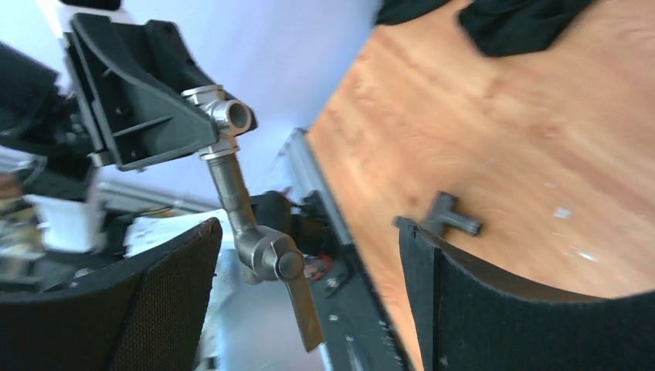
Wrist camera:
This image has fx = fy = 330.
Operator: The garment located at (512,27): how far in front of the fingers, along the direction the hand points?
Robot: Roughly 27.5 cm ahead of the tips.
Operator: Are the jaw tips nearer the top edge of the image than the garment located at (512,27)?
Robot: No.
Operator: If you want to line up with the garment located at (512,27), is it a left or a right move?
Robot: Going by the photo, right.
